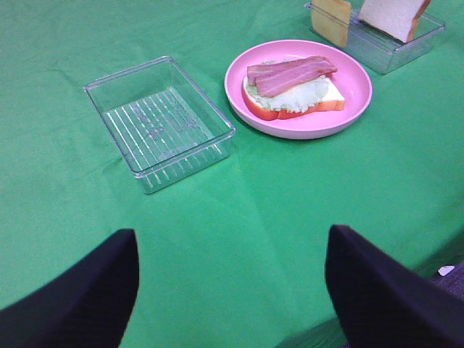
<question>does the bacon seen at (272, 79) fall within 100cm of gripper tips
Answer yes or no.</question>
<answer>yes</answer>
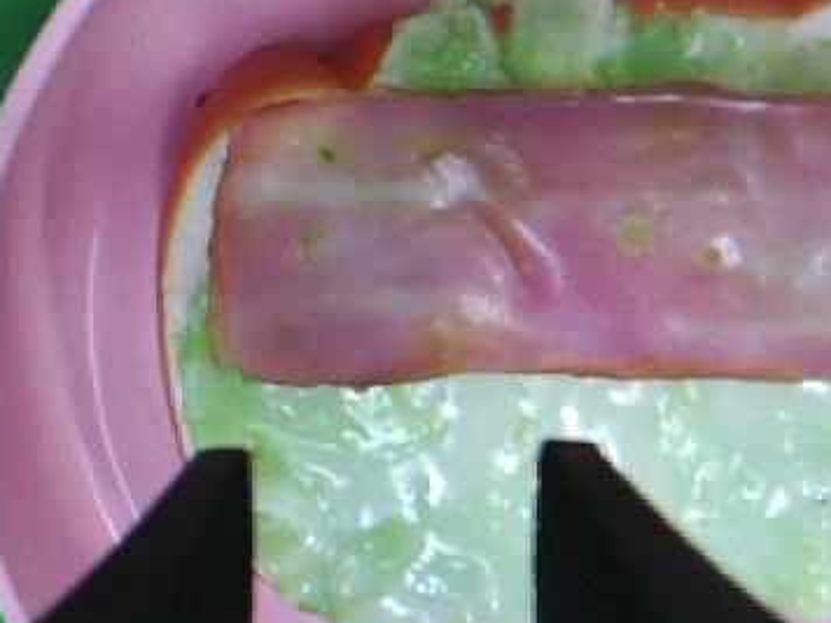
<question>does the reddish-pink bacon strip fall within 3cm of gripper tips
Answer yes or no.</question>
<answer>no</answer>
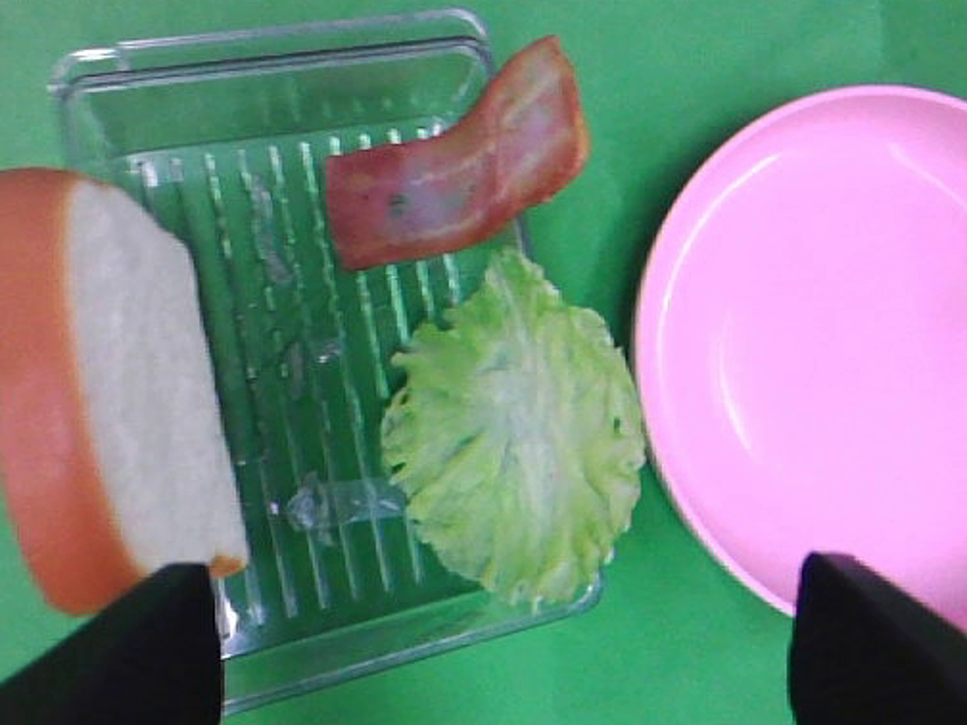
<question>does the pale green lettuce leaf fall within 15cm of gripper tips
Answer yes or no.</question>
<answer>no</answer>
